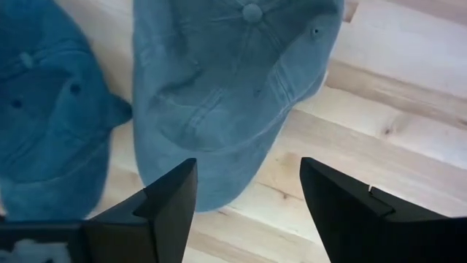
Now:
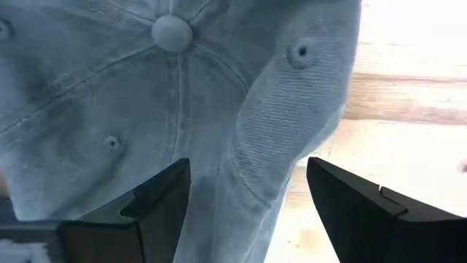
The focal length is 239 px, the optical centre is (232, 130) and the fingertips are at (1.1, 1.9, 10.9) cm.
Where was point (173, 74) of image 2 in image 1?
[243, 35]
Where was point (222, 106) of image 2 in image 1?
[262, 60]
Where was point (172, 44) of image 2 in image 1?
[249, 17]
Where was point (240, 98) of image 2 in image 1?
[276, 57]
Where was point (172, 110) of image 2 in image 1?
[235, 56]
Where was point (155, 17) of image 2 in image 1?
[247, 3]
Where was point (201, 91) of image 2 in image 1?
[254, 49]
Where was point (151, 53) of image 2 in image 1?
[234, 21]
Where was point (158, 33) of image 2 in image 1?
[246, 11]
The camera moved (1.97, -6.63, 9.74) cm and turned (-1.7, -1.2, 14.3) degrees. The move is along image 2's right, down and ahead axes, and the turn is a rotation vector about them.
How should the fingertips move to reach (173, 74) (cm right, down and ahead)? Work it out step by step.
Match in image 1: (243, 35)
Lens distortion: small
With the camera's turn undone = (243, 35) rotated by (1.7, 1.2, -14.3) degrees = (223, 26)
Shift in x = 223 - 173 = 50 px
Pixels from centre = 223 - 232 = -9 px
Depth = (focal length * move right - pixels from centre * move ahead) / shift = (239 * 1.97 - (-9) * 9.74) / 50 = (470.83 - (-87.66)) / 50 = 558.49 / 50 = 11.2 cm
Right of the camera = (x - centre x) * depth / focal length = (173 - 232) * 11.2 / 239 = -2.8 cm
Down from the camera = (y - centre y) * depth / focal length = (74 - 130) * 11.2 / 239 = -2.6 cm
Offset = (right, down, depth) - fingertips = (-2.8, -2.6, 11.2) - (1.1, 1.9, 10.9) = (-3.9, -4.5, 0.3) cm
Is that point where the fingertips would close? no
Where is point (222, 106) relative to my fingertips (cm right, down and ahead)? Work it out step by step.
Match in image 1: (262, 60)
Lens distortion: small
With the camera's turn undone = (262, 60) rotated by (1.7, 1.2, -14.3) degrees = (248, 46)
Shift in y = 46 - 106 = -60 px
Pixels from centre = 46 - 130 = -84 px
Depth = (focal length * move down - pixels from centre * move ahead) / shift = (239 * (-6.63) - (-84) * 9.74) / (-60) = (-1584.57 - (-818.16)) / (-60) = -766.41 / (-60) = 12.8 cm
Right of the camera = (x - centre x) * depth / focal length = (222 - 232) * 12.8 / 239 = -0.5 cm
Down from the camera = (y - centre y) * depth / focal length = (106 - 130) * 12.8 / 239 = -1.3 cm
Offset = (right, down, depth) - fingertips = (-0.5, -1.3, 12.8) - (1.1, 1.9, 10.9) = (-1.6, -3.2, 1.9) cm
Is that point where the fingertips would close? no
